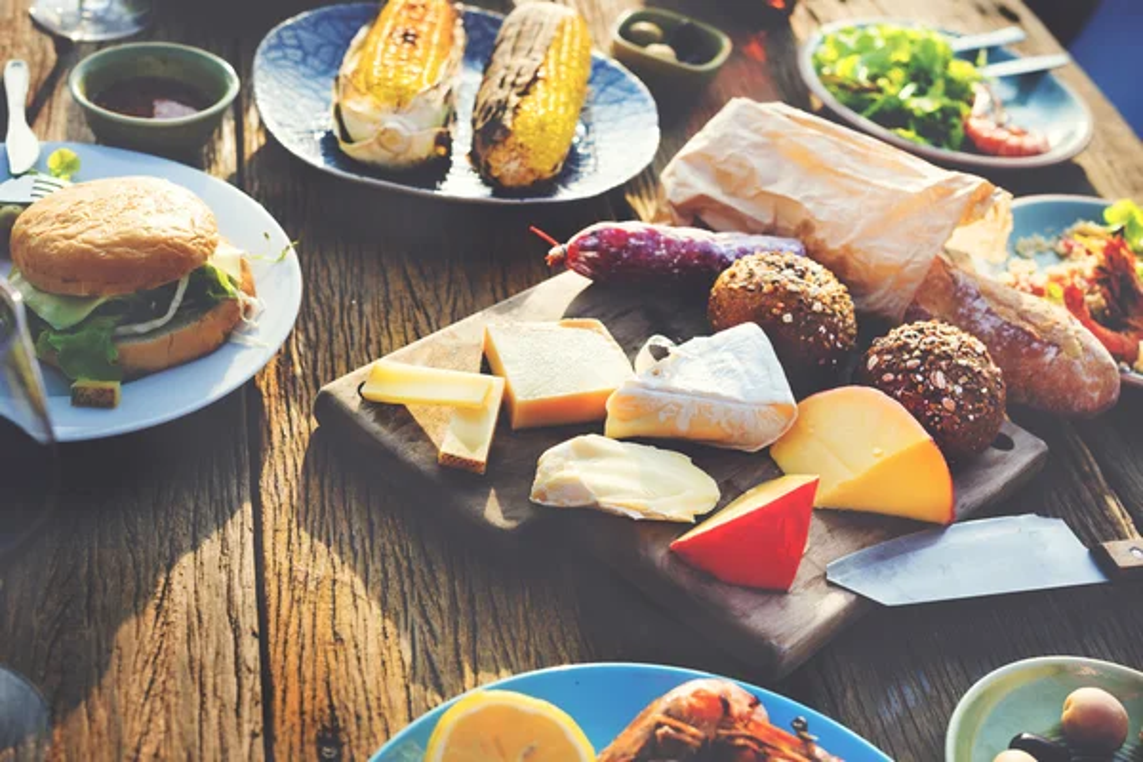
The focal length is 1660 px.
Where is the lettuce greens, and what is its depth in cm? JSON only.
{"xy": [113, 313], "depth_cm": 88.8}
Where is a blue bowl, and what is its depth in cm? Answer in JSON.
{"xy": [1012, 92], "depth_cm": 135.0}
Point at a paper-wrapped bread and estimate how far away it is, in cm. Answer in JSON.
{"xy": [888, 240], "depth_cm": 104.5}
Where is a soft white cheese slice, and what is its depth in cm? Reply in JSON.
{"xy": [707, 393], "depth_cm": 90.2}
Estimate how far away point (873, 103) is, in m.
1.270
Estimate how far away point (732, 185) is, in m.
1.097
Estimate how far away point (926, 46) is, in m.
1.310
